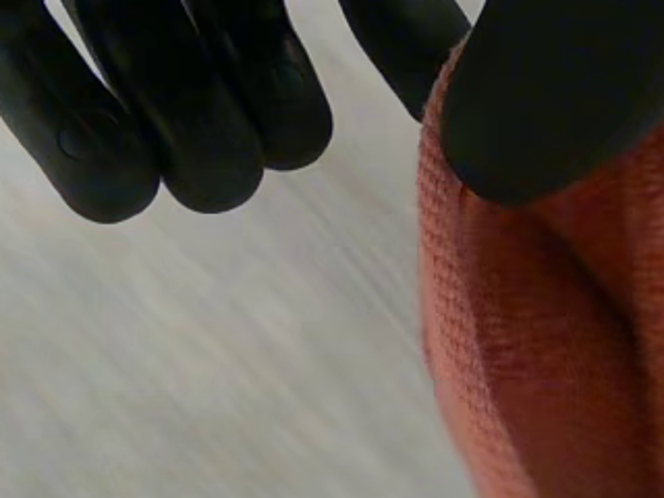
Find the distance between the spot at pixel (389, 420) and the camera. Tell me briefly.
Maybe 55.5 centimeters.
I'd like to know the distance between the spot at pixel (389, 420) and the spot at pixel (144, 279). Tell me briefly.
Roughly 18.9 centimeters.
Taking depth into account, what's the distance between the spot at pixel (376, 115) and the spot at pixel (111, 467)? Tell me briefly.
I'd say 30.0 centimeters.
